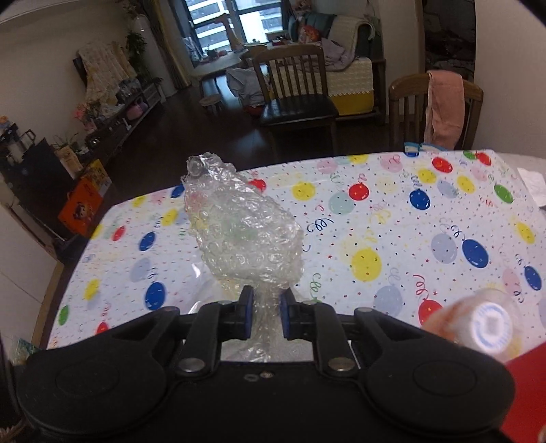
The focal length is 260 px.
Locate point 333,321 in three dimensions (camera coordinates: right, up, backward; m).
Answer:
(0.024, -0.033, -0.088)

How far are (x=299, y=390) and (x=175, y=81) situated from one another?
4.70 metres

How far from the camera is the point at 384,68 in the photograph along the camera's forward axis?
4.448 feet

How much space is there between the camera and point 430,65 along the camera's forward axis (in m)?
1.96

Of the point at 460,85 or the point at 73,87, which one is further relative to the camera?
the point at 73,87

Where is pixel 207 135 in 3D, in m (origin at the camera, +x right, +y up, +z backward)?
(-0.571, 0.910, -2.250)

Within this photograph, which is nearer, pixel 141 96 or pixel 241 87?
pixel 241 87

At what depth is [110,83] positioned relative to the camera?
241.9cm

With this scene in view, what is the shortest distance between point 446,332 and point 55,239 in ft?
7.95

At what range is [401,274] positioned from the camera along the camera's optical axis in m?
0.29

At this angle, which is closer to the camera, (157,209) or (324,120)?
(157,209)

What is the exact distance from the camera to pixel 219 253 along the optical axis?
0.438ft

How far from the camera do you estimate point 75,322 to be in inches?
13.95

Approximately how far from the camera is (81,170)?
1869 mm

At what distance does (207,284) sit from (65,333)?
32.7 centimetres

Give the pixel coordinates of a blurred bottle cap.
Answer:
[488, 323]

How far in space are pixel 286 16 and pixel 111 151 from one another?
333.2 centimetres

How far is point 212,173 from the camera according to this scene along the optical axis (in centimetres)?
13.5
